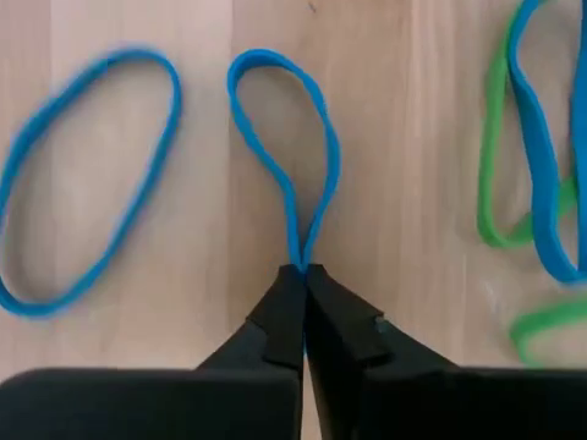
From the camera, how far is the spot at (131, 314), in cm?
10.2

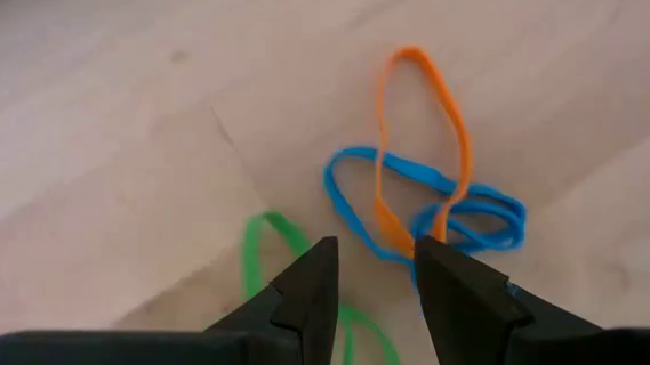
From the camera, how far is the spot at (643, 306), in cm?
13.7

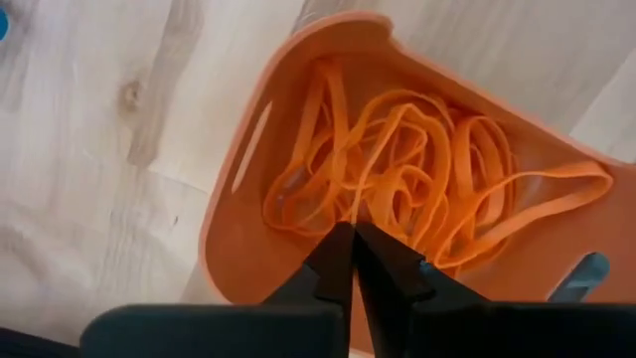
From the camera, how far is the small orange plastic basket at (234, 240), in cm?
12.1

